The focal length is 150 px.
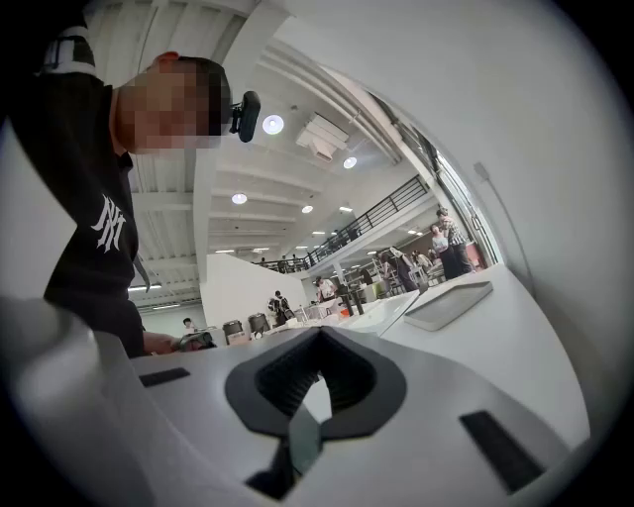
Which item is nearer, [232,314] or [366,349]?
[366,349]

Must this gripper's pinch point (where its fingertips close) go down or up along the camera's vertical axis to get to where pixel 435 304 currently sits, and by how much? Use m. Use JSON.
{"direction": "down", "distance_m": 0.196}

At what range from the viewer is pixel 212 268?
4.03 meters

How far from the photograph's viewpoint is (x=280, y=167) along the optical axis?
14.784 feet

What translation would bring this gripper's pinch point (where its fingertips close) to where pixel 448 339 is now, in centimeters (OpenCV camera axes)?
(38.2, 19.9, 21.0)

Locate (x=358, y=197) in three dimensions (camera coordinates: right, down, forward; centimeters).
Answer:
(163.0, -235.1, 598.7)

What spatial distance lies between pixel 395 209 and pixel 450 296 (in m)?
5.61

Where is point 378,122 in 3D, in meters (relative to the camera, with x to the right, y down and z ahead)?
(1.709, -3.776, 3.302)

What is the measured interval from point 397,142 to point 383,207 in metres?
2.50

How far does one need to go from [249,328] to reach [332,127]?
6.36 metres

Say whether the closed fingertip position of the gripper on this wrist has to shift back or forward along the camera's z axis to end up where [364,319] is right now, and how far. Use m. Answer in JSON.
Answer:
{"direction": "forward", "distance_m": 0.801}

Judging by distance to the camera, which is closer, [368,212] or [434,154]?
[434,154]

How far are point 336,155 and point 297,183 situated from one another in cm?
174.7

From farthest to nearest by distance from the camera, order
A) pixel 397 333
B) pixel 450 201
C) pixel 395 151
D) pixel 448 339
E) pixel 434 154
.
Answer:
1. pixel 395 151
2. pixel 450 201
3. pixel 434 154
4. pixel 397 333
5. pixel 448 339

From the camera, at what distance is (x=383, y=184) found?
213.60 inches

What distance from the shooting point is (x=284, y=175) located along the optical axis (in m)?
4.85

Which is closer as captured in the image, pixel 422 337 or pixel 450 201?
pixel 422 337

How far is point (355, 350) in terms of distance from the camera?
0.243ft

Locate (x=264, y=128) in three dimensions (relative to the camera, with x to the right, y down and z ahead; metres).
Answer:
(-1.407, -3.217, 3.041)

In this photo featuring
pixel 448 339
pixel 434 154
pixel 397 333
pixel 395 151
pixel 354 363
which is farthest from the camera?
pixel 395 151

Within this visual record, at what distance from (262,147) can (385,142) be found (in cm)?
405.8

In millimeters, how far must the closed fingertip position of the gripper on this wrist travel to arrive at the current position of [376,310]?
1053

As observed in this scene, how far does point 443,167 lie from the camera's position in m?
2.11

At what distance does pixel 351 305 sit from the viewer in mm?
1112

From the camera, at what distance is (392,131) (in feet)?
11.84

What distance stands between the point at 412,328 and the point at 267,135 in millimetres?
4907

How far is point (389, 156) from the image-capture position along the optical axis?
478.5 centimetres
